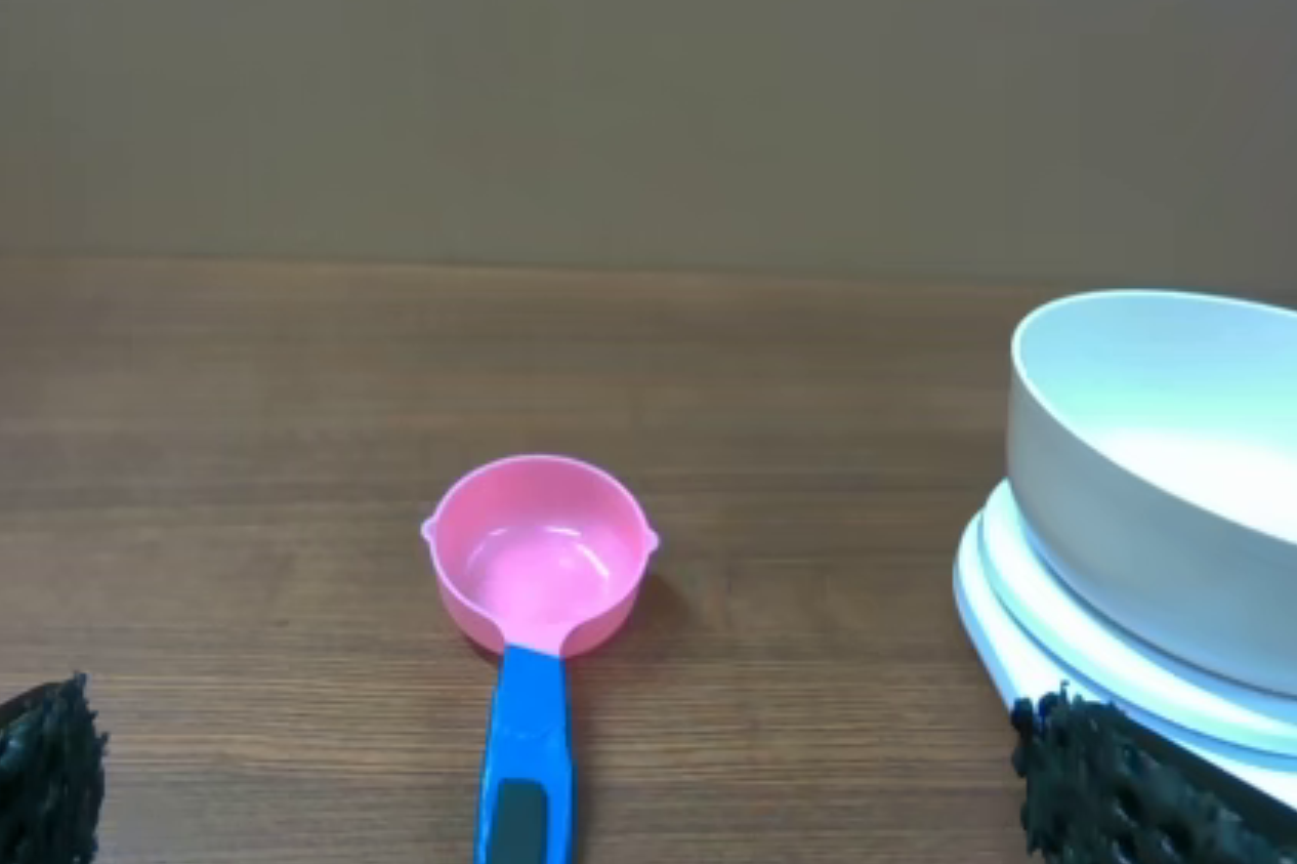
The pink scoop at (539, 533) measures 75 millimeters across.
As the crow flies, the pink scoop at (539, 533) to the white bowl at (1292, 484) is 273 millimeters.
